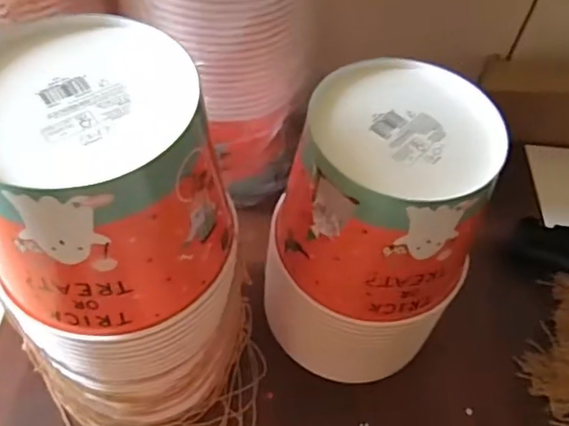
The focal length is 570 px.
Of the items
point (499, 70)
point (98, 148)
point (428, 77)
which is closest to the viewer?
point (98, 148)

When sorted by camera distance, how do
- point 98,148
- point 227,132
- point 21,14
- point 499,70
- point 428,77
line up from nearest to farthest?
point 98,148, point 428,77, point 21,14, point 227,132, point 499,70

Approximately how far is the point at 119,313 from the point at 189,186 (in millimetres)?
94

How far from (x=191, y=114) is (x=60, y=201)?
78 mm

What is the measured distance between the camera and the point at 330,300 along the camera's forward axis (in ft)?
1.40

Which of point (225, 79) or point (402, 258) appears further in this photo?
point (225, 79)

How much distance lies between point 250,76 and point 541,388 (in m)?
0.40

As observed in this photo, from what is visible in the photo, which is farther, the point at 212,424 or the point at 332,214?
the point at 212,424

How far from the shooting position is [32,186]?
0.27 meters

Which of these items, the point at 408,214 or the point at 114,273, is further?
the point at 408,214

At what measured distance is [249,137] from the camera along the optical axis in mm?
554

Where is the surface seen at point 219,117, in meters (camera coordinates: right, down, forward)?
(-0.059, -0.087, 0.517)

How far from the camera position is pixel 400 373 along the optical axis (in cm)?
53.7

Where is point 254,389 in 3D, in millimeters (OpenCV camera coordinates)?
(-27, 162, 520)

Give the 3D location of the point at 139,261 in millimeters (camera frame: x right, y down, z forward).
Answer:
(-81, 27, 316)

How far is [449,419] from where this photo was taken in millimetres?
519

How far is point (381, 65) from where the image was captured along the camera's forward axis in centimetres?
41.0

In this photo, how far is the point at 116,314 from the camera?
0.34 meters

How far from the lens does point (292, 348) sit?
1.771 feet

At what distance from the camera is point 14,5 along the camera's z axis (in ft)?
1.48

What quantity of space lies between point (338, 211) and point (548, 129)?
1.619 feet

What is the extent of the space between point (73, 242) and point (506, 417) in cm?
42.9

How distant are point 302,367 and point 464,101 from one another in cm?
28.5
